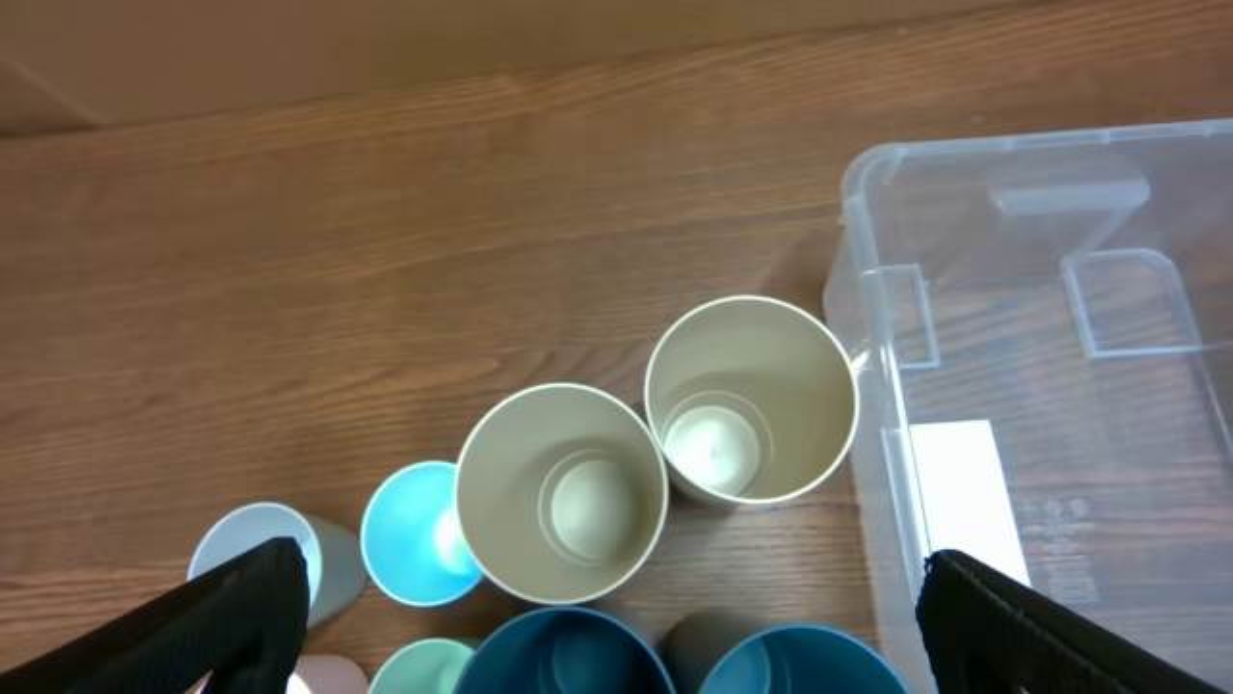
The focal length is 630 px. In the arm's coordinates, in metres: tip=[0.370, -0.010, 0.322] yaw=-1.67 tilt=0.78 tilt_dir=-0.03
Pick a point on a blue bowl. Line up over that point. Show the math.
Blue bowl: at (420, 565)
Going straight down, the gripper lands at: (641, 562)
Gap right in the picture ≈ -0.132 m
Gap up in the picture ≈ -0.004 m
Picture right, in the arm's axes = (cos(yaw), sin(yaw)) = (cos(-1.67), sin(-1.67)) = (-0.099, -0.995)
Picture up, in the arm's axes = (-sin(yaw), cos(yaw)) = (0.995, -0.099)
Move = gap right · picture right + gap up · picture up = -0.132 · (-0.099, -0.995) + (-0.004) · (0.995, -0.099) = (0.009, 0.132) m
New position = tip + move = (0.370, -0.010) + (0.009, 0.132) = (0.379, 0.122) m
Length of the move = √(0.009² + 0.132²) = 0.132 m
Already lined up (within 0.02 m)? 0.132 ≥ 0.02, so no
